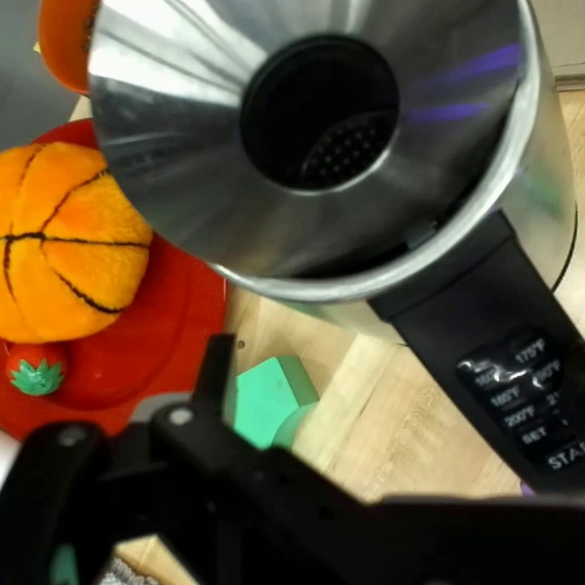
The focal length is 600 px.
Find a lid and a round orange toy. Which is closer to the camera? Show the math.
Lid: pixel (296, 116), depth ≈ 14.3 cm
Round orange toy: pixel (48, 232), depth ≈ 36.9 cm
Depths: 14.3 < 36.9
Closer to the camera: lid
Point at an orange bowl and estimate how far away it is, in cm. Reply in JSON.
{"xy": [73, 25], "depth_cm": 43.9}
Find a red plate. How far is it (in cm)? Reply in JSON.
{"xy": [134, 362], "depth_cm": 44.4}
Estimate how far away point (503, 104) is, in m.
0.143
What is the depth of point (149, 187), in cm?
14.7
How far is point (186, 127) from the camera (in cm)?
13.9
